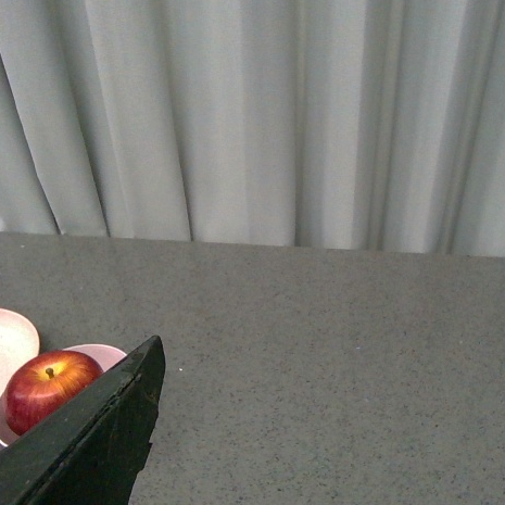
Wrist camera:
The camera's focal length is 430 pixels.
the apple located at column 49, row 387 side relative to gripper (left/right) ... Left
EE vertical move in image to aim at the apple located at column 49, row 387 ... Down
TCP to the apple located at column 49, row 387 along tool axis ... 17.4 cm
